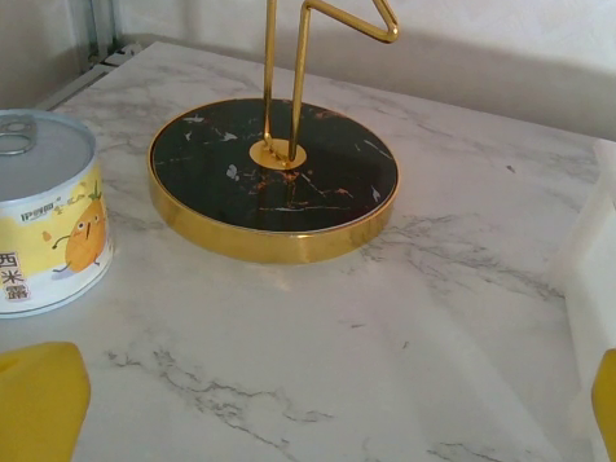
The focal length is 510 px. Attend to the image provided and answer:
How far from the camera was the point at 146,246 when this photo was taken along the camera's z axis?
0.272 meters

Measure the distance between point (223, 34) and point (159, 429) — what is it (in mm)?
392

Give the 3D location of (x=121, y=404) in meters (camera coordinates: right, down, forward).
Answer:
(-0.073, 0.068, 0.205)

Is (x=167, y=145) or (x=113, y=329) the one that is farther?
(x=167, y=145)

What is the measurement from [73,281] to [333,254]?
12.8cm

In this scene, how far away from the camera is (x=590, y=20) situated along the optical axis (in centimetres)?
39.9

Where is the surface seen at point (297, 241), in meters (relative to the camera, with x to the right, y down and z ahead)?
(-0.005, 0.005, 0.265)

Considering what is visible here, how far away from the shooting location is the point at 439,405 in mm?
218

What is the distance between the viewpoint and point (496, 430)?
211 mm

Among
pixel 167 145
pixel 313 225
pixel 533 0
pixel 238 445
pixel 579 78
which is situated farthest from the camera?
pixel 579 78

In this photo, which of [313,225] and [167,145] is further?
[167,145]

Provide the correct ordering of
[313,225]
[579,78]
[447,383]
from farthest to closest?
[579,78] > [313,225] > [447,383]

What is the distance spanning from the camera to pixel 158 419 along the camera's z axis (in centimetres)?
20.1

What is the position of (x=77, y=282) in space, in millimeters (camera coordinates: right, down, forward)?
(-106, 24, 238)

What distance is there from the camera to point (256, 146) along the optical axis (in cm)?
32.1

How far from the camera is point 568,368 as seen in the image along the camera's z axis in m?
0.240

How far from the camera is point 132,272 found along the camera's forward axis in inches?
10.12

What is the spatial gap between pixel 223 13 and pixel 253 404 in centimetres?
38.7

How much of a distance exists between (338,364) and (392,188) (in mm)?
120

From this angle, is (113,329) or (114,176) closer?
(113,329)

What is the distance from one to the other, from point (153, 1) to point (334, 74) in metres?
0.187

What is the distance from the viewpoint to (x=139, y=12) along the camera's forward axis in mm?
493

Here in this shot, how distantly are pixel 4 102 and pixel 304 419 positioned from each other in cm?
36.1
